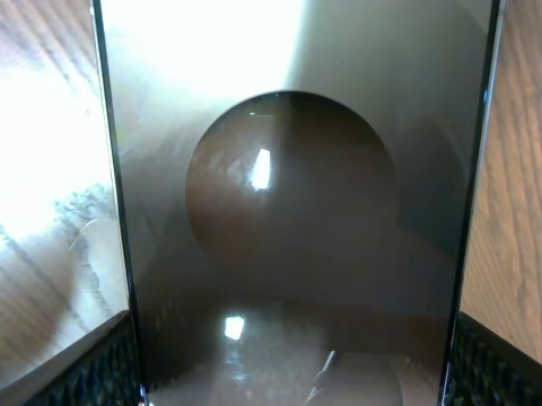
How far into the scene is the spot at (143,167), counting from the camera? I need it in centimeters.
8.2 cm.
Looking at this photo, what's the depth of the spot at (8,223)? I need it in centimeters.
20.7 cm.
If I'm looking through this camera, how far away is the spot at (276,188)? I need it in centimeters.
8.1 cm.
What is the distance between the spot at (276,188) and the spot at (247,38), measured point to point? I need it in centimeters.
3.1 cm.
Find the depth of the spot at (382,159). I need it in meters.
0.077 m.
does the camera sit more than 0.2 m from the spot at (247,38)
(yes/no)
No.
